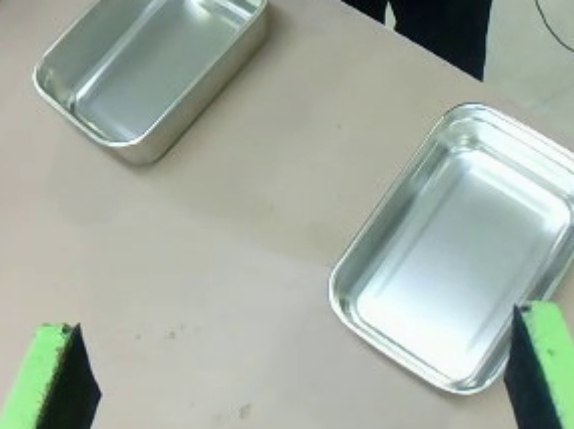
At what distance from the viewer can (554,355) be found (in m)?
0.113

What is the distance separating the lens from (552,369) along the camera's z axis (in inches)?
4.34

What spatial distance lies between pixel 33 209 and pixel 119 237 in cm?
8.4

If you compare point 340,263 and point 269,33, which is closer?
point 340,263

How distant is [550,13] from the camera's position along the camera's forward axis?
5.227 ft

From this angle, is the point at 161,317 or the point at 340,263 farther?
the point at 161,317

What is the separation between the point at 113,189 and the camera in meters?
0.576

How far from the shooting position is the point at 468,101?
56.1 cm

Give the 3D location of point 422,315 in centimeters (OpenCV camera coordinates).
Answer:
(9.6, 7.2, 50.9)

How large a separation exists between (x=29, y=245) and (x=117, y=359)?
125 millimetres

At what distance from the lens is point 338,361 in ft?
1.664

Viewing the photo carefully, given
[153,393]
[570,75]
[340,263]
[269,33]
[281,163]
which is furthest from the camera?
[570,75]

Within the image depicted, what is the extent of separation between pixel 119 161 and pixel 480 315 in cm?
30.9

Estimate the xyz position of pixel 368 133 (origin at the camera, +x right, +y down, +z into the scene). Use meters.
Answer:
(0.064, -0.063, 0.563)

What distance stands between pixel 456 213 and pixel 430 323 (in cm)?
8.5

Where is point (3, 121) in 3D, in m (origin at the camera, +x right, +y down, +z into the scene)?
(-0.254, -0.082, 0.613)

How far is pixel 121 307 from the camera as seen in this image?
0.541 meters

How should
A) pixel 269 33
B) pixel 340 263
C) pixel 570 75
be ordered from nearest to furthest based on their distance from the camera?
1. pixel 340 263
2. pixel 269 33
3. pixel 570 75

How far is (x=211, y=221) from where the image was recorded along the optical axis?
55.5 centimetres

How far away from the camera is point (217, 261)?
0.544 meters

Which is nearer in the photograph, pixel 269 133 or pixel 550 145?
pixel 550 145

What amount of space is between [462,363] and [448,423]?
43 millimetres

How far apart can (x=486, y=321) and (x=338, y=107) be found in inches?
8.04
